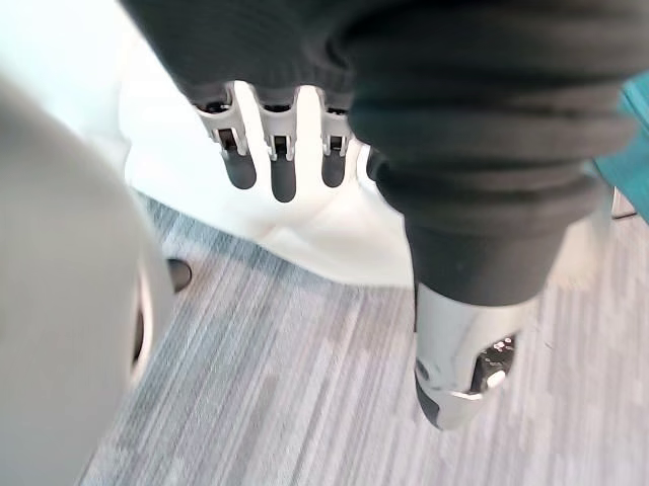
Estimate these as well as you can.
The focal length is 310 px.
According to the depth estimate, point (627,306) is 1304 millimeters from the camera.
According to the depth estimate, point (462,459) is 837 millimeters from the camera.
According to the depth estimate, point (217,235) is 611 millimeters from the camera.
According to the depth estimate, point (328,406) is 672 millimeters from the camera.
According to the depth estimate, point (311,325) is 677 millimeters from the camera.
